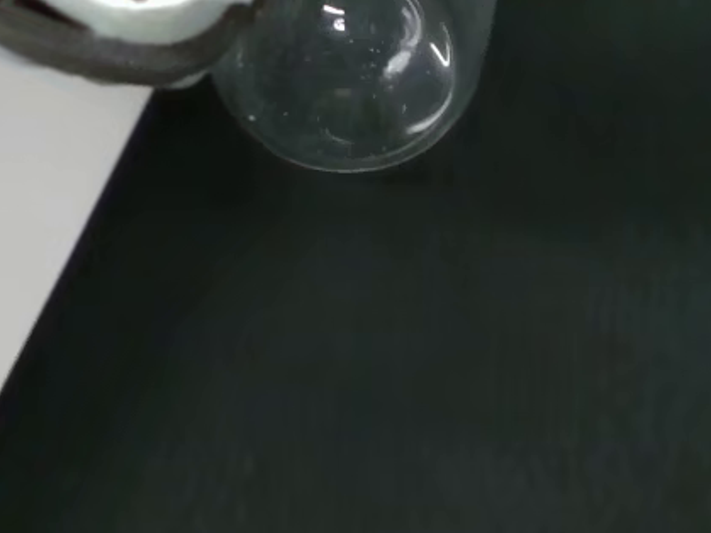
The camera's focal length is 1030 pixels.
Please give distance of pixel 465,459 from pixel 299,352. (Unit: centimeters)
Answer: About 3.4 centimeters apart.
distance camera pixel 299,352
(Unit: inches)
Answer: Close to 7.1 inches.
